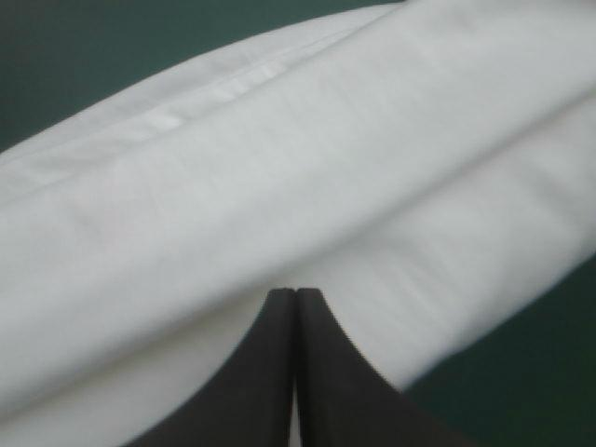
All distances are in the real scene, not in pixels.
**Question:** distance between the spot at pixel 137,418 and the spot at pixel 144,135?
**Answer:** 9.4 cm

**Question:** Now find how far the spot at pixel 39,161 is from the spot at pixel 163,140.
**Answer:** 4.0 cm

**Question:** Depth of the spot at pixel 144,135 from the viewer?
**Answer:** 16.2 cm

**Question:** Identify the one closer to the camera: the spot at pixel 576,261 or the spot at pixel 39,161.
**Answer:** the spot at pixel 39,161

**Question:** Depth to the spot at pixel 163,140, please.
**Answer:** 16.3 cm

